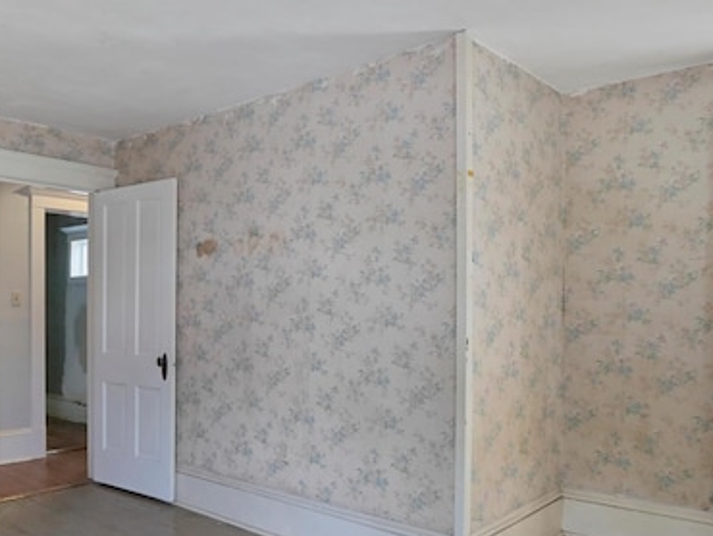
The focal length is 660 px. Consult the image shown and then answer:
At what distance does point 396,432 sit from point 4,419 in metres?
3.74

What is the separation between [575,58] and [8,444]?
16.2ft

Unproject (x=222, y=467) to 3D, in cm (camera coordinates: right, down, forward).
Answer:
(-83, 124, 392)

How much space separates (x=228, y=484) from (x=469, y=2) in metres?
2.86

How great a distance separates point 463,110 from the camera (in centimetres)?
309

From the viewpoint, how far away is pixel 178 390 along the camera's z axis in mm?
4221

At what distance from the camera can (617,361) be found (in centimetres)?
378

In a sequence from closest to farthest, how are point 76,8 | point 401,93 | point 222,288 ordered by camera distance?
point 76,8, point 401,93, point 222,288

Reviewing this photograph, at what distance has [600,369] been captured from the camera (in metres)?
3.83

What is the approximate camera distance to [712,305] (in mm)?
3511

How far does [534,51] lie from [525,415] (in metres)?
1.82

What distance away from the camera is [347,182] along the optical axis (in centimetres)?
346

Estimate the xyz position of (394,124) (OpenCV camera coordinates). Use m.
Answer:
(0.17, -0.69, 3.32)

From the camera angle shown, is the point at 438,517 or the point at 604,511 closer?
the point at 438,517

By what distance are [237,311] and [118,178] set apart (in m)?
1.70

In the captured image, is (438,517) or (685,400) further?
(685,400)

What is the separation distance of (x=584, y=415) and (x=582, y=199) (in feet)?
4.03

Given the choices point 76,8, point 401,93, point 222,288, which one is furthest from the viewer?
point 222,288

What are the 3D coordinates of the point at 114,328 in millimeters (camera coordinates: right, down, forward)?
(-1741, 436, 4542)

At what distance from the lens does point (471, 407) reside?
300 cm

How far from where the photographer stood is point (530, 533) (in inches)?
137

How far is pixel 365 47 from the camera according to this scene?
324cm

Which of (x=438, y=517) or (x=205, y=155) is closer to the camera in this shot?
(x=438, y=517)
